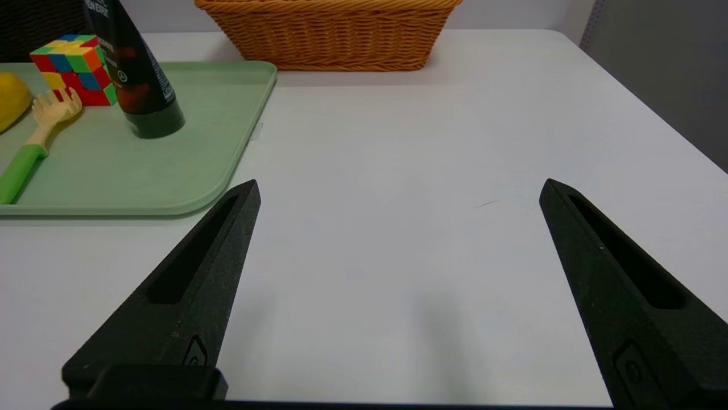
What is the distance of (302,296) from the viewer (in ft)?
0.699

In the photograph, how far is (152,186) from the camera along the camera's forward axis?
284mm

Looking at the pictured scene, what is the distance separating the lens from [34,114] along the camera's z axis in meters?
0.344

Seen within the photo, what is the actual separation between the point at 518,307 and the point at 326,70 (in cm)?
35.9

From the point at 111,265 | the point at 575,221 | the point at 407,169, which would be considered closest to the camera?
the point at 575,221

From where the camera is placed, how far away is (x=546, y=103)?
1.225 ft

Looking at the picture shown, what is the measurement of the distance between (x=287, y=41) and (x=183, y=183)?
22.4cm

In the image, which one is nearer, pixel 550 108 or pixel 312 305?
pixel 312 305

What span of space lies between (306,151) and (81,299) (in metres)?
0.185

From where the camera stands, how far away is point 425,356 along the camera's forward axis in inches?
7.34

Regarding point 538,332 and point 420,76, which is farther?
point 420,76

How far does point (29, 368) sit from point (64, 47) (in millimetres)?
327

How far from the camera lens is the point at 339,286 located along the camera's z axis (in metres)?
0.218

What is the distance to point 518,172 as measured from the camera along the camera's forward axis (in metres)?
0.292

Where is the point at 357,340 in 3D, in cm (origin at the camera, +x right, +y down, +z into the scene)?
(-0.5, 7.0, 19.3)

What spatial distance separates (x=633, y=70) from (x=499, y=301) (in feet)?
2.030

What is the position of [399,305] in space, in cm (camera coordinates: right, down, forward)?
(1.8, 5.5, 20.8)

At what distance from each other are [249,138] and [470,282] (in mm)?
230

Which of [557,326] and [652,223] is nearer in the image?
[557,326]

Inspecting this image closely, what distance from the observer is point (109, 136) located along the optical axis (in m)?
0.337

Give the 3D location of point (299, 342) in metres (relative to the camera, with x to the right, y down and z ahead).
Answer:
(-0.035, 0.071, 0.193)

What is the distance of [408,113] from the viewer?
0.363m

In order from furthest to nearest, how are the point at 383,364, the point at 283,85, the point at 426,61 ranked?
1. the point at 426,61
2. the point at 283,85
3. the point at 383,364
